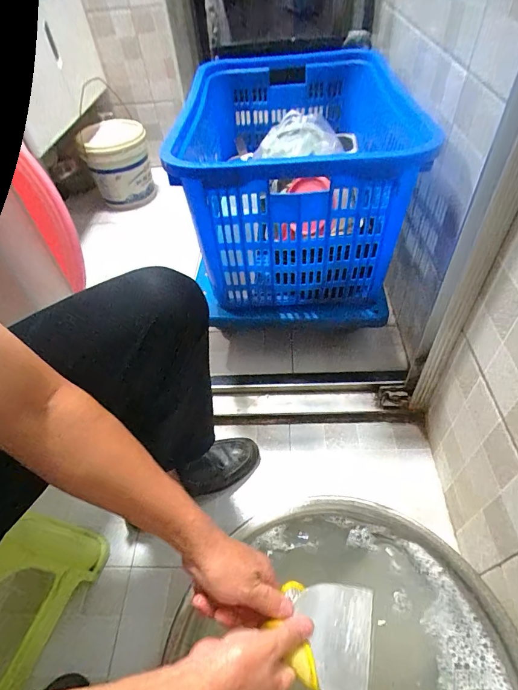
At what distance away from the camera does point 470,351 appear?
61.0cm

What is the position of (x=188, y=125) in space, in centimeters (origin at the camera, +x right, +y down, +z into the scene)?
(-18.8, -58.3, 100.5)

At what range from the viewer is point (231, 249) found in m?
0.72

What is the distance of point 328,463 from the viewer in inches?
32.12

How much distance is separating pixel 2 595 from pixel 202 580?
472mm

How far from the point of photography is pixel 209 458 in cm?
77.0

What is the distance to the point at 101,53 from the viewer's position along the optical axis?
55.95 inches

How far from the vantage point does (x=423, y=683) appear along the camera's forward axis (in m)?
0.48

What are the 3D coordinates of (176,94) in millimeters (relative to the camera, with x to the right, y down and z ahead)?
(-321, -974, 1473)

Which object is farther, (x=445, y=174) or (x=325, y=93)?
(x=325, y=93)

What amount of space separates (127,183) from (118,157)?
10.1 cm

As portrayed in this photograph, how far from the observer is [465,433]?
64.5 cm

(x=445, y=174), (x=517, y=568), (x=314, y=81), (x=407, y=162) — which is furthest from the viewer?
(x=314, y=81)

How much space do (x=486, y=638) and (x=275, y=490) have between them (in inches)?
16.17

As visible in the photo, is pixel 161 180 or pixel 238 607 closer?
pixel 238 607

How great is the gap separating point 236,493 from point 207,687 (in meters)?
0.44

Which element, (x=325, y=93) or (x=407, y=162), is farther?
(x=325, y=93)

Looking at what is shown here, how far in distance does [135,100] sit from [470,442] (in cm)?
165.6

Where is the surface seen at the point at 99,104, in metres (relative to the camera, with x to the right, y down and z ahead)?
(-0.622, -0.939, 1.475)

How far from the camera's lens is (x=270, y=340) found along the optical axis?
0.91 metres

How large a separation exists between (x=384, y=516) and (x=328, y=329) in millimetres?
416

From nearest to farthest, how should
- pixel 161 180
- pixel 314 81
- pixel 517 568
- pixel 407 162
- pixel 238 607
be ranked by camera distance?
pixel 238 607 → pixel 517 568 → pixel 407 162 → pixel 314 81 → pixel 161 180

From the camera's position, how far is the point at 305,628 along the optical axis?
42.3 cm
